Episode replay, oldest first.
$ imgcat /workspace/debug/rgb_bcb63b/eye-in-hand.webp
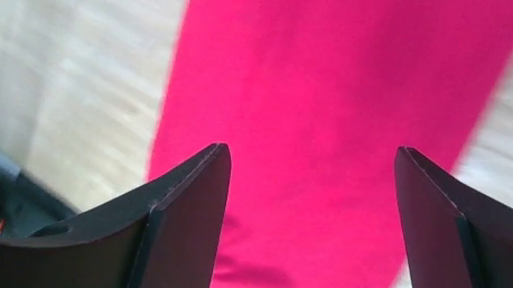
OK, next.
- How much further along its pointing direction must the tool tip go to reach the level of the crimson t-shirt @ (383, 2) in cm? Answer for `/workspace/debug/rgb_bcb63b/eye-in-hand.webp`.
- 11.8 centimeters
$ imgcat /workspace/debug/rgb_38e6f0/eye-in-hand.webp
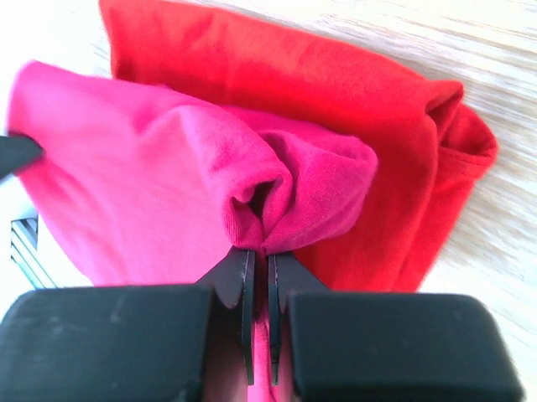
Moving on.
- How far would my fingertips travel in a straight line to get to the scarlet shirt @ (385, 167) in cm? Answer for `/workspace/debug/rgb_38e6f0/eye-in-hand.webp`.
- 6.4 centimeters
